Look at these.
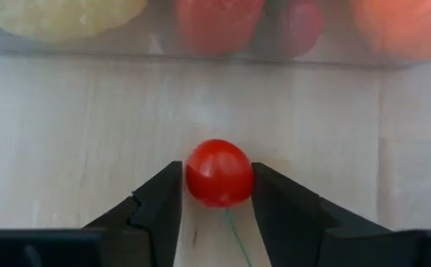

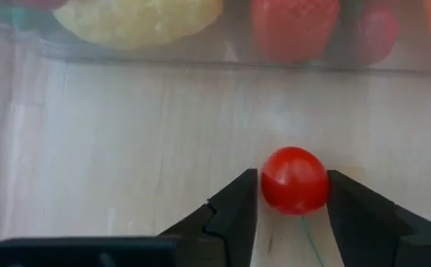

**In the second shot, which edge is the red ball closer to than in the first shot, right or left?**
right

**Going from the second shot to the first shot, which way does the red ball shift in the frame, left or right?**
left

